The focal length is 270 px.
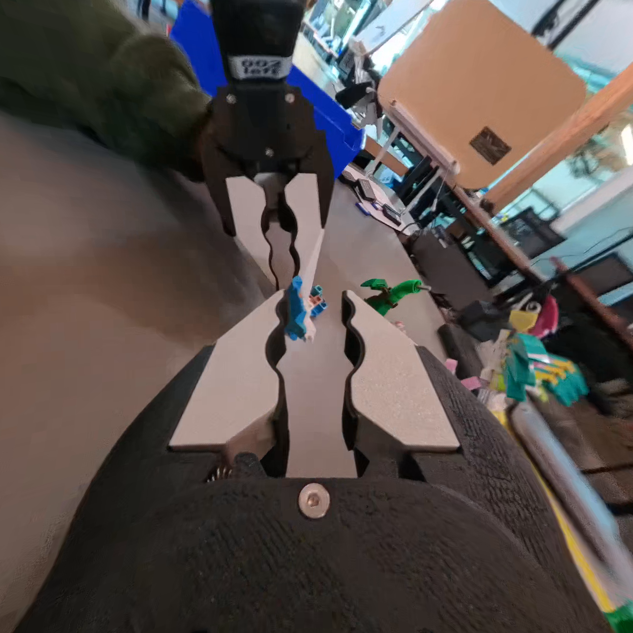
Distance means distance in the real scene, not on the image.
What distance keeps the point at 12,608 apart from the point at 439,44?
0.870 meters

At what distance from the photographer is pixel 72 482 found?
0.379ft

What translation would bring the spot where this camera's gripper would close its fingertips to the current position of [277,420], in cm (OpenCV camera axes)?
(-1.0, 4.2, -8.2)

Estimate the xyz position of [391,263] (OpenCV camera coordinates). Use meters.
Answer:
(0.139, -0.099, 0.495)

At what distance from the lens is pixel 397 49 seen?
14.848 feet

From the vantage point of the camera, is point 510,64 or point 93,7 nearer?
point 93,7

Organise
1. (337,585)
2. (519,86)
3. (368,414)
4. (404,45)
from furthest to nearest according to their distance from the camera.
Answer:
1. (404,45)
2. (519,86)
3. (368,414)
4. (337,585)

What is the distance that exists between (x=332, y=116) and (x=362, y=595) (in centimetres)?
67.9

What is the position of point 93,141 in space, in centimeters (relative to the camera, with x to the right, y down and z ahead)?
(-20.0, -15.6, 23.8)

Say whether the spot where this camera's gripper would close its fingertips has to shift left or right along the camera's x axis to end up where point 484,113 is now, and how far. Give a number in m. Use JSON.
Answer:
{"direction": "right", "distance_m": 0.330}

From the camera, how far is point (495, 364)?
20.9 cm

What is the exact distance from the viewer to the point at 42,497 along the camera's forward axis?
0.108 m

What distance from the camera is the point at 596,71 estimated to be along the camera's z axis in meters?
3.228

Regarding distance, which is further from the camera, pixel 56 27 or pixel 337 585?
pixel 56 27

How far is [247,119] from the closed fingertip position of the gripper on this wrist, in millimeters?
133

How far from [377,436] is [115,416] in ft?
0.458

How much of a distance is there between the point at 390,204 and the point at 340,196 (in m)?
0.245

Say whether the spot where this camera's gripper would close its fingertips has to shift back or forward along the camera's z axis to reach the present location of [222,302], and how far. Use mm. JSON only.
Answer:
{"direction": "forward", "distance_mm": 65}

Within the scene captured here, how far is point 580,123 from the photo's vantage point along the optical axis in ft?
6.885

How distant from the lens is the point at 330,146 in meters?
0.407

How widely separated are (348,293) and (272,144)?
131mm

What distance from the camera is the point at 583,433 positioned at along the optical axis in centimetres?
278.6

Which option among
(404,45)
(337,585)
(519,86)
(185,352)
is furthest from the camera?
(404,45)

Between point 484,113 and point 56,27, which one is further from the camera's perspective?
point 484,113

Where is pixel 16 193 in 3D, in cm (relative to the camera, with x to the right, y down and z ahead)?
(-19.6, -8.1, 17.3)

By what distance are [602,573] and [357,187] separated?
28.53 inches

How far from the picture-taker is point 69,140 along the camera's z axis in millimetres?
223
